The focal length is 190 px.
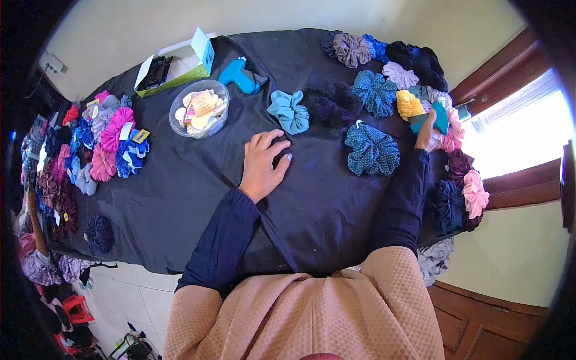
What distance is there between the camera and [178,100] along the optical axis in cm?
33.2

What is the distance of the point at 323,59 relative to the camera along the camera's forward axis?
17.67 inches

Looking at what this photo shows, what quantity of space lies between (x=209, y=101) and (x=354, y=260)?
496mm

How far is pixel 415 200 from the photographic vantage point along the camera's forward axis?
0.345 m

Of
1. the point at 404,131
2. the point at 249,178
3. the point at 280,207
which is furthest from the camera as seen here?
the point at 404,131

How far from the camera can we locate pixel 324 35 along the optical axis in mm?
447

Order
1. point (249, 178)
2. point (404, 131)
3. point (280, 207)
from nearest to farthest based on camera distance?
point (249, 178) < point (280, 207) < point (404, 131)

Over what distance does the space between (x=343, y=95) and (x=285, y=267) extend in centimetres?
40.3

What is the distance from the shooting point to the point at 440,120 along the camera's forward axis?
1.167ft

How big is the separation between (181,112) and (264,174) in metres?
0.265

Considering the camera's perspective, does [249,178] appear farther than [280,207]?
No

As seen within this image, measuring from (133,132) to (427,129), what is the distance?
77.9cm

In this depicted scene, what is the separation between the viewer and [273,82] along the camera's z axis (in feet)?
1.358

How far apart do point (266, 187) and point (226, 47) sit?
1.550 ft

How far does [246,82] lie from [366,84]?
1.002ft

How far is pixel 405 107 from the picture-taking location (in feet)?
1.335

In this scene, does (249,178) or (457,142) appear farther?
(457,142)

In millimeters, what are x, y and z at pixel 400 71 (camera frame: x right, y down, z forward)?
(343, -366, 430)

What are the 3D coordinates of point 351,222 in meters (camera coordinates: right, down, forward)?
(0.126, 0.080, 0.382)

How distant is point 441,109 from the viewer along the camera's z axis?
352 mm

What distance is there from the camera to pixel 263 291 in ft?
0.836

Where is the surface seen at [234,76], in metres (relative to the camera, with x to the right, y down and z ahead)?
(-0.146, -0.275, 0.389)

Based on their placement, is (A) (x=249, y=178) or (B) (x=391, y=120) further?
(B) (x=391, y=120)
